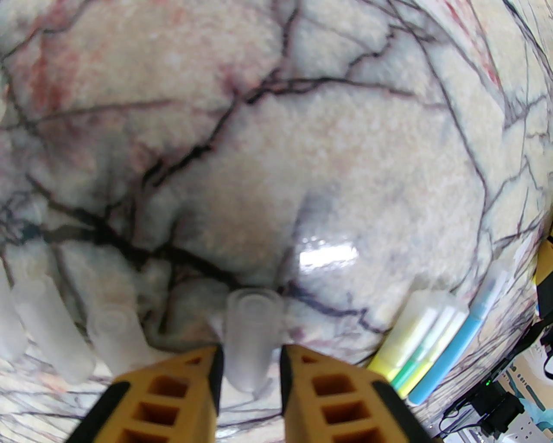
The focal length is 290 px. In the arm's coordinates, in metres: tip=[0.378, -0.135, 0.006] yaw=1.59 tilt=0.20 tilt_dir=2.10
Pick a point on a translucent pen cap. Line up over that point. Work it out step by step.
Translucent pen cap: at (253, 337)
Going straight down, the gripper lands at: (236, 345)
Error right in the picture ≈ 0.003 m
Error up in the picture ≈ 0.014 m
Picture right, in the arm's axes = (cos(yaw), sin(yaw)) = (cos(1.59), sin(1.59)) = (-0.019, 1.000)
Picture up, in the arm's axes = (-sin(yaw), cos(yaw)) = (-1.000, -0.019)
Move = error right × picture right + error up × picture up = 0.003 × (-0.019, 1.000) + 0.014 × (-1.000, -0.019) = (-0.014, 0.003) m
Target = tip + move = (0.378, -0.135) + (-0.014, 0.003) = (0.364, -0.132) m
Distance to move = √((-0.014)² + 0.003²) = 0.014 m
Lined up before the move (within 0.02 m)? 0.014 < 0.02, so yes
